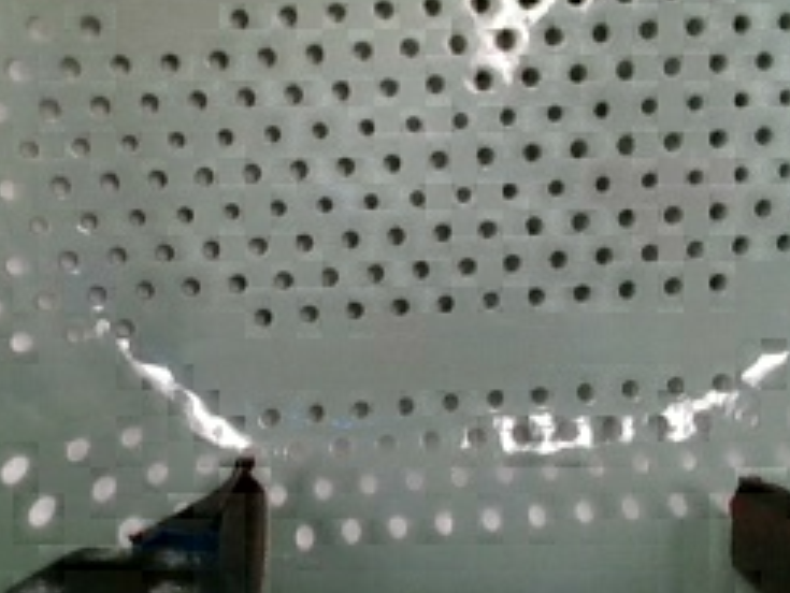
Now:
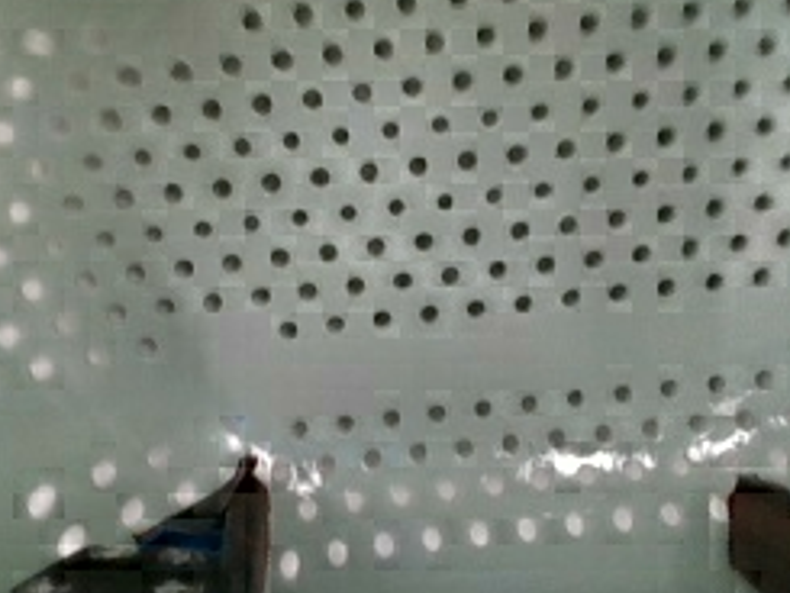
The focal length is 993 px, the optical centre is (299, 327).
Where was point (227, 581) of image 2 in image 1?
on the gripper
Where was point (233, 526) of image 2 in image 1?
on the gripper
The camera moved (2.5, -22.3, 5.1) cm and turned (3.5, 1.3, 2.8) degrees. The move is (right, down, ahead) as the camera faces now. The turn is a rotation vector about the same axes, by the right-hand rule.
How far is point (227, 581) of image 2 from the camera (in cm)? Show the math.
Same point in image 1: it moves with the camera, so can't triangulate
Depth ≈ 11.8 cm
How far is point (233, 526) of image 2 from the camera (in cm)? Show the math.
Same point in image 1: it moves with the camera, so can't triangulate
Depth ≈ 13.3 cm
